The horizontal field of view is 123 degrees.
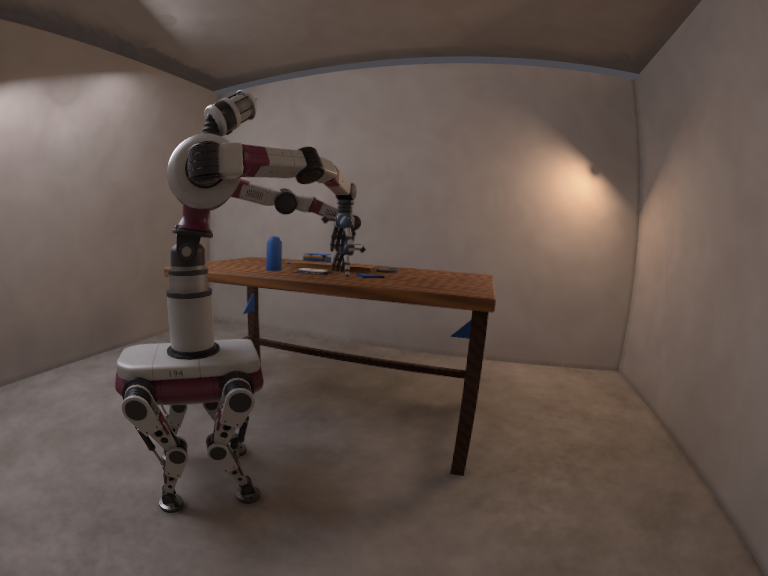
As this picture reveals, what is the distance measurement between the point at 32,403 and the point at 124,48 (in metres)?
2.853

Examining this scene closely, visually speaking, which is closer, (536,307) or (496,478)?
(496,478)

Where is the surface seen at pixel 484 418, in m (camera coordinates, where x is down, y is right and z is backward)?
(0.729, 0.561, -1.862)

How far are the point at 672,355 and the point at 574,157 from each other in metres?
1.624

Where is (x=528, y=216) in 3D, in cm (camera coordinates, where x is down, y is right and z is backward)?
(-54.9, 111.0, -257.1)

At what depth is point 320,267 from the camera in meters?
1.759

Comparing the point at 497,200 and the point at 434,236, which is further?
the point at 434,236

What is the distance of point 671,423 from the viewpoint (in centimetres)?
149.7

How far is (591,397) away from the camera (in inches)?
81.23

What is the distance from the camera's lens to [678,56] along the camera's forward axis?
135.1 cm

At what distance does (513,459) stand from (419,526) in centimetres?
62.2

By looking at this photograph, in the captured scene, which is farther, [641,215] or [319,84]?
[319,84]

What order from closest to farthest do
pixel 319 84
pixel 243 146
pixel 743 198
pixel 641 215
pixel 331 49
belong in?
pixel 243 146
pixel 743 198
pixel 641 215
pixel 331 49
pixel 319 84

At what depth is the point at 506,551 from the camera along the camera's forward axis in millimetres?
918

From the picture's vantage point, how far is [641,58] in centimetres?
194.0

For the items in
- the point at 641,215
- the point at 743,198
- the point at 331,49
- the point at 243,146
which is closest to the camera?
the point at 243,146

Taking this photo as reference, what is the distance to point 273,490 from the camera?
1.198 metres

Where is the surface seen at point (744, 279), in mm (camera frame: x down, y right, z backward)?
(-38, 1594, -1014)

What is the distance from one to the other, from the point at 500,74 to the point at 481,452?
271.1 centimetres

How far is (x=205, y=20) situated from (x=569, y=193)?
3.097m

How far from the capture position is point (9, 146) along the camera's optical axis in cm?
127.2

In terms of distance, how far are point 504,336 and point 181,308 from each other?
238.4 centimetres

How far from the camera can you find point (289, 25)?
2186mm
